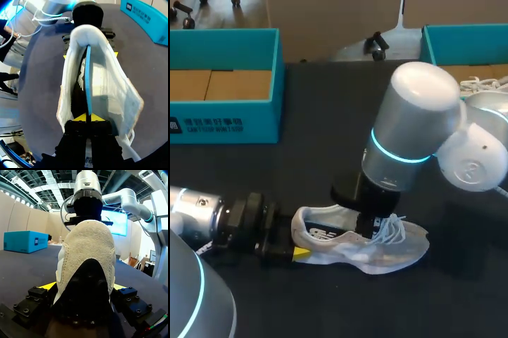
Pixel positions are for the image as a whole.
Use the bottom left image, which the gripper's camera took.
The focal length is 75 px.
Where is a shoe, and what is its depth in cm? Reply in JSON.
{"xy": [87, 249], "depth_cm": 8.0}
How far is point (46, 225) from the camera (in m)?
2.447
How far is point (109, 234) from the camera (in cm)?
8.4
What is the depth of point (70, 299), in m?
0.063
